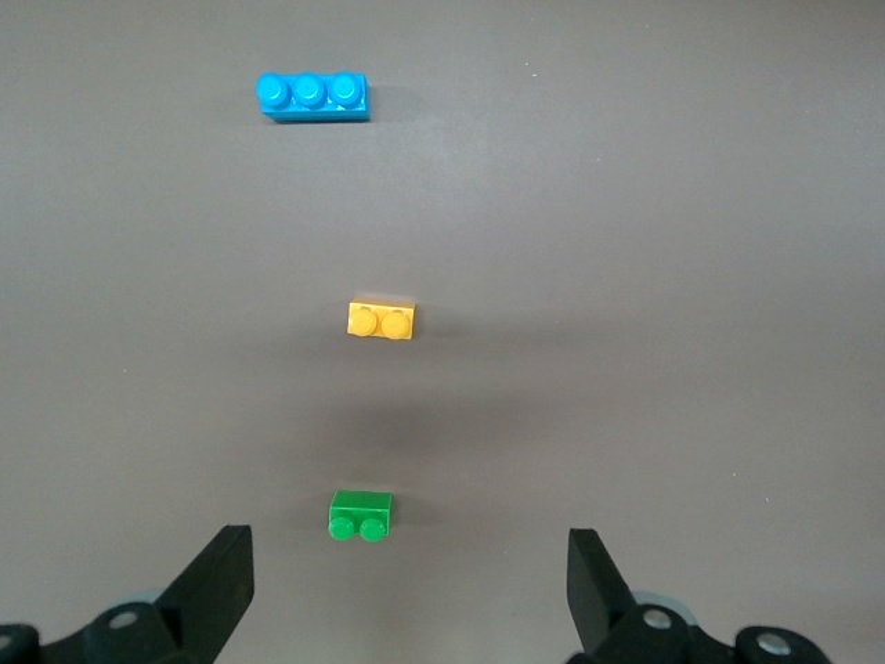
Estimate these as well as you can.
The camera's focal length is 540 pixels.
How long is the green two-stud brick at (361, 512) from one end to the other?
0.065 m

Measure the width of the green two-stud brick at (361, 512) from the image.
0.043 m

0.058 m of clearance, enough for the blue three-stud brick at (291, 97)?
yes

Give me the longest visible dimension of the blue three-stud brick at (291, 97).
0.094 m

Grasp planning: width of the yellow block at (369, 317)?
0.034 m

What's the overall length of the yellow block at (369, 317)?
0.061 m

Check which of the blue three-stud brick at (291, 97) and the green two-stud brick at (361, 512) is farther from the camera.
the green two-stud brick

